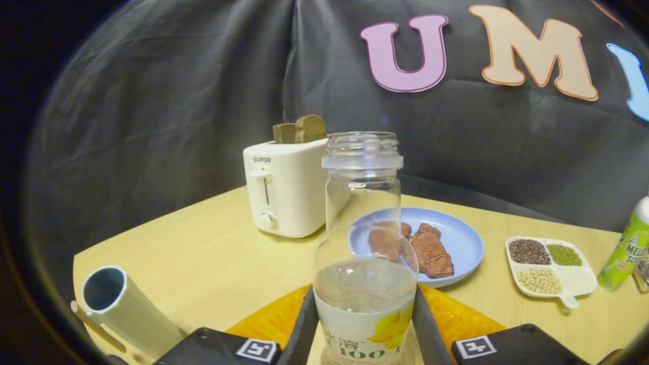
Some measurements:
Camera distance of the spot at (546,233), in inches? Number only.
10.6
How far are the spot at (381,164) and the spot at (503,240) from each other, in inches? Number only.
13.5
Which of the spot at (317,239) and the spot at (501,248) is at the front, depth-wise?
spot at (501,248)
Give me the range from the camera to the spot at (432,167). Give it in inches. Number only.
25.6
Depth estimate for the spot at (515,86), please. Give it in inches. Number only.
14.6
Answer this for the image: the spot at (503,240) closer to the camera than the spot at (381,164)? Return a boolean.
False
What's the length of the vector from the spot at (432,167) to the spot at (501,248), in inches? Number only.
16.9
